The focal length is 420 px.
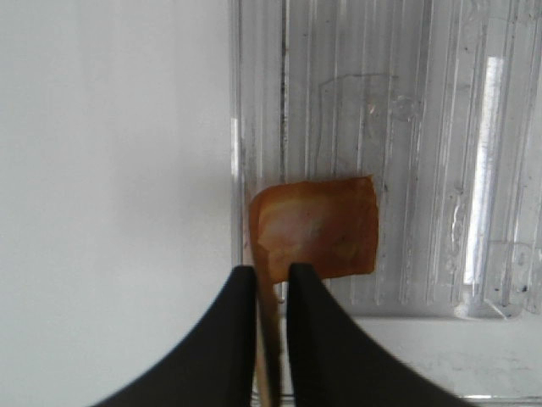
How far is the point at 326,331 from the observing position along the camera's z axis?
82mm

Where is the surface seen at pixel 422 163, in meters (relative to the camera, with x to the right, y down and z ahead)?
(0.064, -0.009, 0.175)

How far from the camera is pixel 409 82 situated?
6.66 inches

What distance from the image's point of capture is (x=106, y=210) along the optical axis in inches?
7.06

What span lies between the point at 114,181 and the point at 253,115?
65 millimetres

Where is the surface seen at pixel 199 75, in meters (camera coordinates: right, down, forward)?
(-0.028, -0.044, 0.169)

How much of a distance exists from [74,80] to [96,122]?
0.02m

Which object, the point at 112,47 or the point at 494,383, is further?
the point at 494,383

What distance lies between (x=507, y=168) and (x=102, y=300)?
0.18 m

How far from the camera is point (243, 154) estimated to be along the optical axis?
0.17 meters

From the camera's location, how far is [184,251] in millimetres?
183

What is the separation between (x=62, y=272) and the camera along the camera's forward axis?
0.18 metres

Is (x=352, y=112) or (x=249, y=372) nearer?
(x=249, y=372)

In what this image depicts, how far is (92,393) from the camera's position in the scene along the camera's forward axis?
196 millimetres

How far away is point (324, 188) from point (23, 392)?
0.553 ft

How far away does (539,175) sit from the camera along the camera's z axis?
0.17m

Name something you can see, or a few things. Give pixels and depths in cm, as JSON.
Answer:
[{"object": "bacon strip", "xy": [318, 230], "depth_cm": 17.6}]

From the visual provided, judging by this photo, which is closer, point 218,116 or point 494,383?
point 218,116
